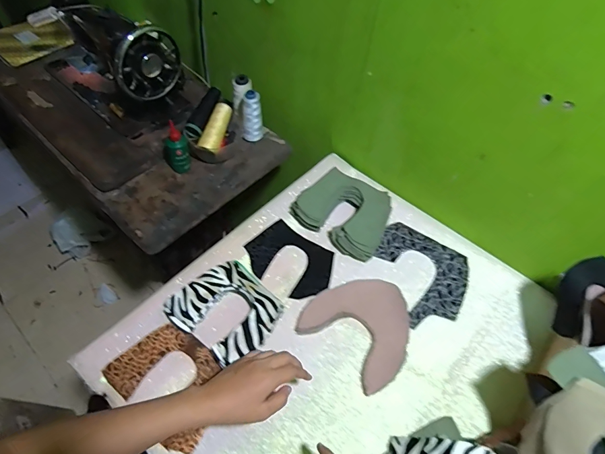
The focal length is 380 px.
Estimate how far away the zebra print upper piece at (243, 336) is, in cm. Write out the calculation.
Edge pixels: (193, 279), (260, 348)
Physical span ≈ 15.1 cm
Apparent span = √((260 − 193)² + (348 − 279)²) = 96 px
Depth = focal length × physical span ÷ apparent span = 380 × 15.1 ÷ 96 = 59.8 cm
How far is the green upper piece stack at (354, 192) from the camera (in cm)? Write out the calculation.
Edge pixels: (298, 195), (383, 236)
Physical span ≈ 17.7 cm
Apparent span = √((383 − 298)² + (236 − 195)²) = 94 px
Depth = focal length × physical span ÷ apparent span = 380 × 17.7 ÷ 94 = 71.6 cm
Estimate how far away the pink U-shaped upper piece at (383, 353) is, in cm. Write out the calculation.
Edge pixels: (309, 301), (394, 378)
Physical span ≈ 18.4 cm
Apparent span = √((394 − 309)² + (378 − 301)²) = 115 px
Depth = focal length × physical span ÷ apparent span = 380 × 18.4 ÷ 115 = 60.8 cm
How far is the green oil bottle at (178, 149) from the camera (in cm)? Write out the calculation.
Edge pixels: (170, 119), (180, 173)
Physical span ≈ 11.2 cm
Apparent span = √((180 − 170)² + (173 − 119)²) = 55 px
Depth = focal length × physical span ÷ apparent span = 380 × 11.2 ÷ 55 = 77.4 cm
